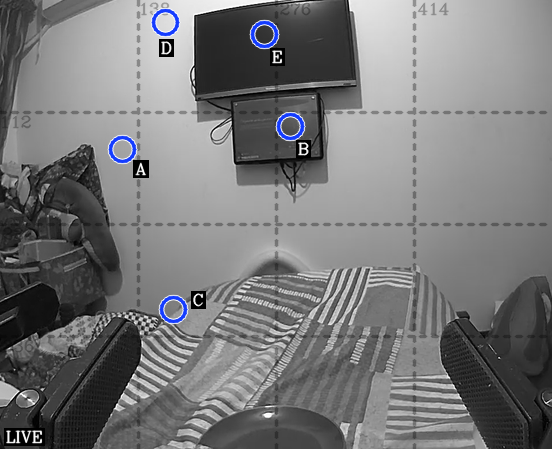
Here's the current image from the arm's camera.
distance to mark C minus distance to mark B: 1.1 ft
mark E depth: 4.6 ft
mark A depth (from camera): 5.5 ft
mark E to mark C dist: 4.7 ft
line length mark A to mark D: 2.3 ft
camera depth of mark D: 5.1 ft
